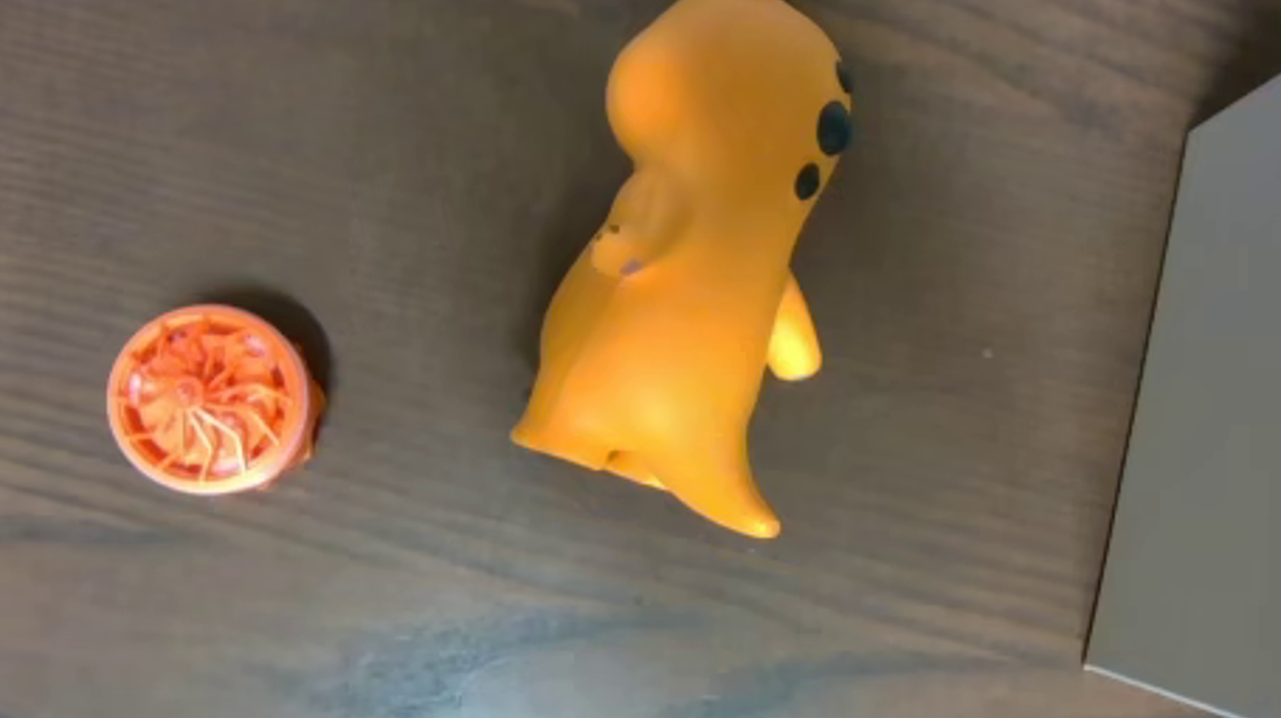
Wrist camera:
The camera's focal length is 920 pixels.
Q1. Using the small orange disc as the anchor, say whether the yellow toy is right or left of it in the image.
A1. right

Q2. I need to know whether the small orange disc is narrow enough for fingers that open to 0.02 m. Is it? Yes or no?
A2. no

